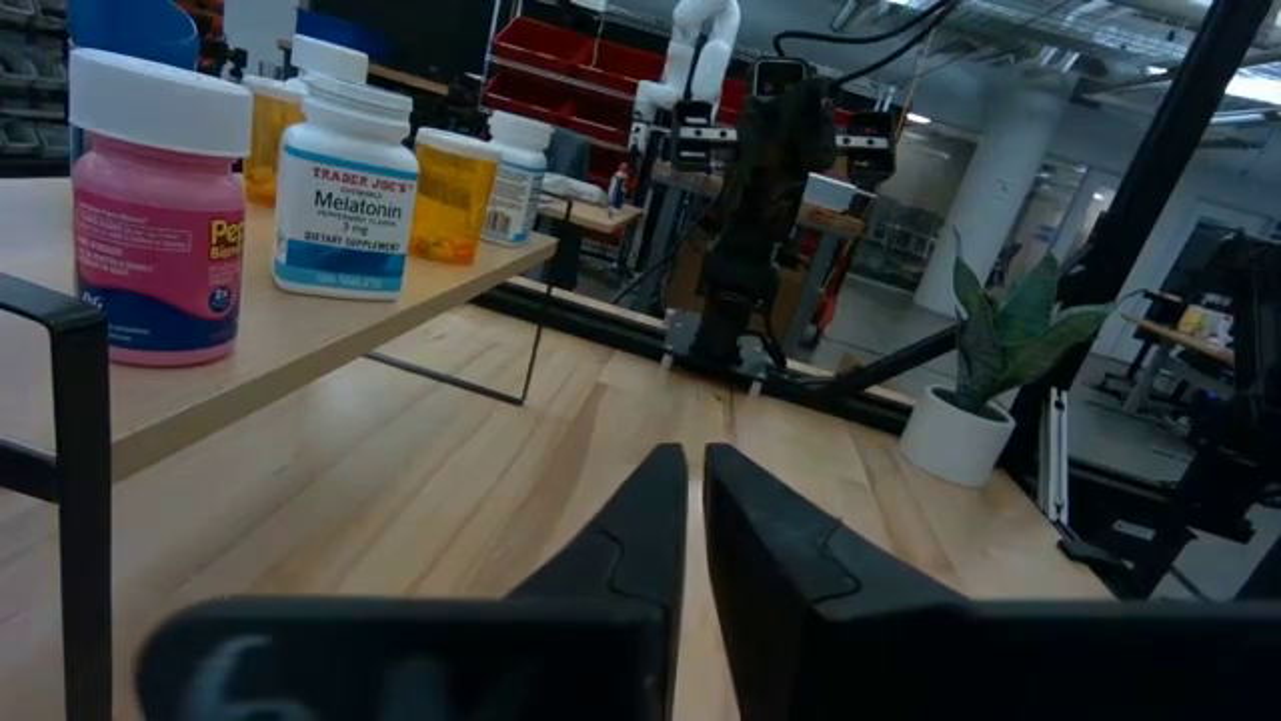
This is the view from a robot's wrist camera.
- To focus on the pink bottle @ column 163, row 117 instead of the white bottle @ column 349, row 169, should a photographer set the lens farther or nearer?
- nearer
- Moving the pink bottle @ column 163, row 117 and the white bottle @ column 349, row 169 only sideways so that one eclipses the other as seen from the camera, which does the eclipsing, the pink bottle @ column 163, row 117 or the white bottle @ column 349, row 169?
- the pink bottle
